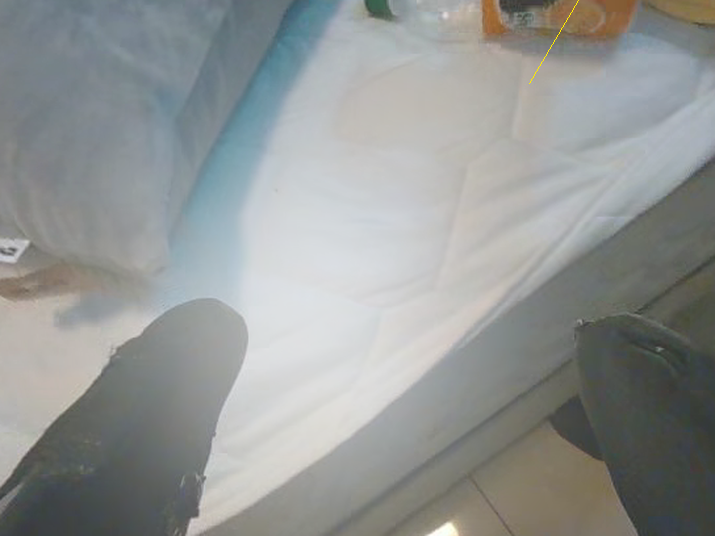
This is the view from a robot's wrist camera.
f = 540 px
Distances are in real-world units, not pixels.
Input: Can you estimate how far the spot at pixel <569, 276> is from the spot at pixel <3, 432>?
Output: Approximately 36.4 cm
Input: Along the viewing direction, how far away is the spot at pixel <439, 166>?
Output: Approximately 34.7 cm
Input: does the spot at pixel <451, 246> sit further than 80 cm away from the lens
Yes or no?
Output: No
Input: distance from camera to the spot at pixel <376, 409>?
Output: Approximately 32.3 cm
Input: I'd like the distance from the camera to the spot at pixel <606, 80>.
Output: Approximately 35.0 cm
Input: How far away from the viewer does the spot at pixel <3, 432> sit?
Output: Approximately 32.0 cm
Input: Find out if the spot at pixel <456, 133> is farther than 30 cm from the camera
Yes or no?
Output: Yes
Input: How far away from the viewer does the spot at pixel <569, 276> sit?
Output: Approximately 34.8 cm
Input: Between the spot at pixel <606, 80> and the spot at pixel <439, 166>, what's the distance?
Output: Approximately 12.2 cm
